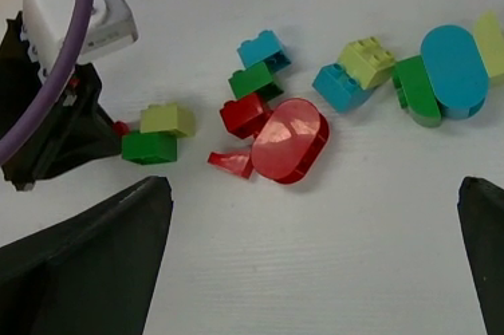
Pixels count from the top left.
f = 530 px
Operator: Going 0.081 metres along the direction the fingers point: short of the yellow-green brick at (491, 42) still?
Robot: yes
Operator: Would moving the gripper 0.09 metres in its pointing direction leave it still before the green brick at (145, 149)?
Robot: yes
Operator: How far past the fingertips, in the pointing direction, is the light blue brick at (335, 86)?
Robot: 0.182 metres
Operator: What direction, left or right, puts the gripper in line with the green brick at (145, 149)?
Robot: left
